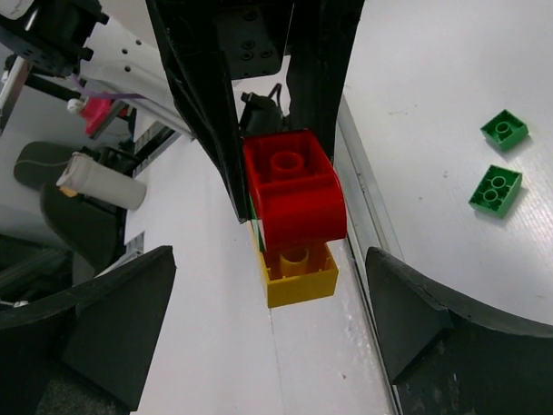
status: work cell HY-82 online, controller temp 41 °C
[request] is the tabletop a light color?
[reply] yes, it's white
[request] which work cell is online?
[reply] HY-82
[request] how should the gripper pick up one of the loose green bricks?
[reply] grip it gently by two opposite sides and lift it straight up.
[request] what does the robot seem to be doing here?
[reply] assembling toy bricks
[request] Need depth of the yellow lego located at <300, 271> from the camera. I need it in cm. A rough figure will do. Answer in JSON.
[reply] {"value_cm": 15}
